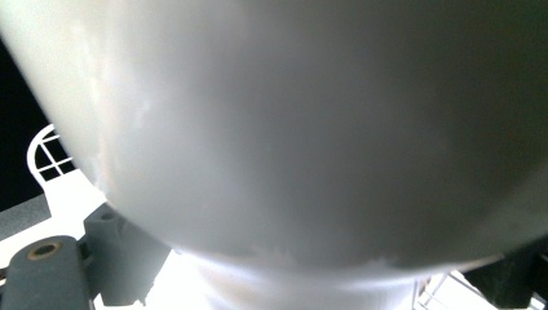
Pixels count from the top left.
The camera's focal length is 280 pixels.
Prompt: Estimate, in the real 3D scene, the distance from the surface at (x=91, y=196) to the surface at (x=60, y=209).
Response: Just about 0.024 m.

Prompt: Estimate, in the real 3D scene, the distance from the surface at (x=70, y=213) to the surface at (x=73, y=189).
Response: Just about 0.033 m.

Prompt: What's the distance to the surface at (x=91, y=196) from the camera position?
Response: Roughly 0.246 m.

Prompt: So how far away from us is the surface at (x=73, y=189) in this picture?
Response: Maybe 0.254 m.

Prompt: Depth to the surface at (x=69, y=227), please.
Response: The surface at (x=69, y=227) sits about 0.220 m away.

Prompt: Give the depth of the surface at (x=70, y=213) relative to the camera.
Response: 0.231 m.

